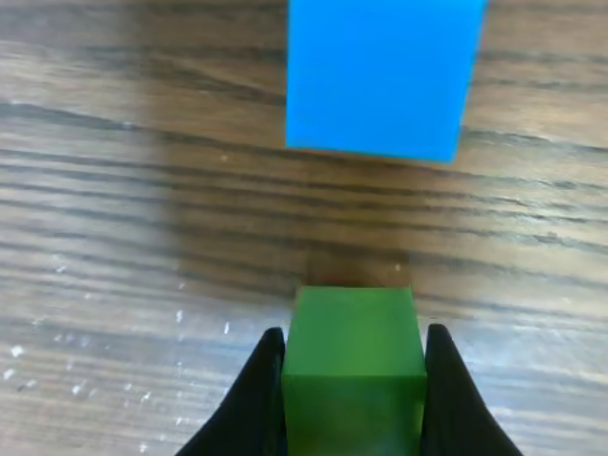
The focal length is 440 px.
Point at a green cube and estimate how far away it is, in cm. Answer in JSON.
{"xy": [354, 359], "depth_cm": 8.4}
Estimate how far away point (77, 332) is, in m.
0.12
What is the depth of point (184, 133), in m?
0.10
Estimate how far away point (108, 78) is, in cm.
9.3
